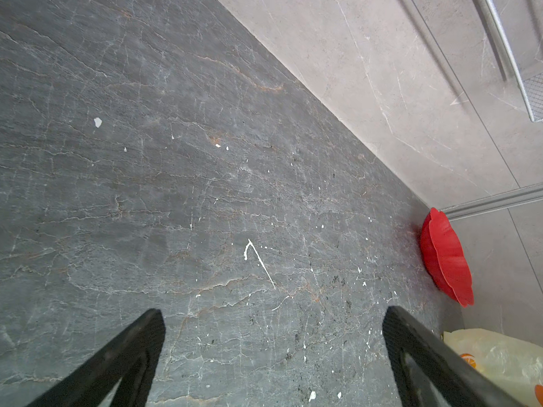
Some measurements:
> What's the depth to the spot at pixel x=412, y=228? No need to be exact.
65 cm
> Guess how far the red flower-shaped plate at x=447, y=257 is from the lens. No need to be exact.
70 cm
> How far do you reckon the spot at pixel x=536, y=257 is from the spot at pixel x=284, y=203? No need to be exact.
81 cm
